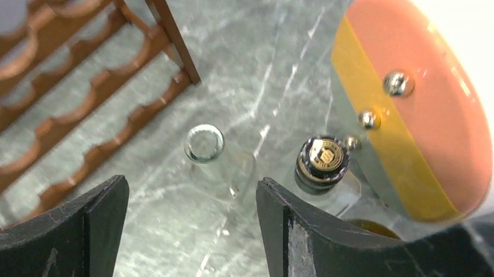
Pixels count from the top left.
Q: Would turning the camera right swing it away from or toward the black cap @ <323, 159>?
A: Toward.
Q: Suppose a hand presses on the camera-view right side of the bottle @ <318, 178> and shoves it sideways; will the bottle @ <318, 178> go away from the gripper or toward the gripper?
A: Toward the gripper.
